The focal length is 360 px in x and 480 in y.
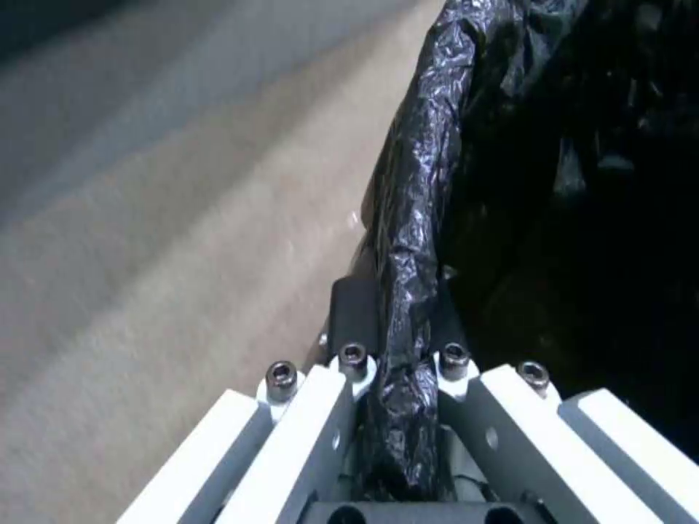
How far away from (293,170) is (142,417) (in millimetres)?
282

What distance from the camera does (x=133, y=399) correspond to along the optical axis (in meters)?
0.331

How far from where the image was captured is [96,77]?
1.240ft

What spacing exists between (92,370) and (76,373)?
0.039 ft

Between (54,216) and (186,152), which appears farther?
(186,152)

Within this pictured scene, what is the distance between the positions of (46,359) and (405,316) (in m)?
0.379

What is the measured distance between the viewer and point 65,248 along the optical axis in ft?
1.217

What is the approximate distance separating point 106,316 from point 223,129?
0.758 ft

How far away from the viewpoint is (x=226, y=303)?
0.389m

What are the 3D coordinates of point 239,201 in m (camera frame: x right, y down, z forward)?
(-0.140, -0.060, 0.446)

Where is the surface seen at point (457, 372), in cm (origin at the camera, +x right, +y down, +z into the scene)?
(2.8, 2.1, 9.3)

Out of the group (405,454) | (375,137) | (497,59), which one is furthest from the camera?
(375,137)

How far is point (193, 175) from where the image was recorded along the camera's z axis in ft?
1.459

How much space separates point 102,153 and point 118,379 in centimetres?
20.9

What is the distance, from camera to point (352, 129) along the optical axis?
547mm

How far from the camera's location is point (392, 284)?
0.326ft

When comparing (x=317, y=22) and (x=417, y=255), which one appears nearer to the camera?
(x=417, y=255)

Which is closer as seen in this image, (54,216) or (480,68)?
(480,68)

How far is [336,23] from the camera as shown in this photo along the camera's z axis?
61.4 cm

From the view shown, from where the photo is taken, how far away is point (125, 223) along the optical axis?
39.9 cm

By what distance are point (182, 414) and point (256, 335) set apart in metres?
0.089

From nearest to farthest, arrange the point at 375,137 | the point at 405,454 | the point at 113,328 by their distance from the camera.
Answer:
1. the point at 405,454
2. the point at 113,328
3. the point at 375,137

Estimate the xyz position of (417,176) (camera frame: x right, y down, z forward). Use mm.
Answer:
(20, -21, 110)
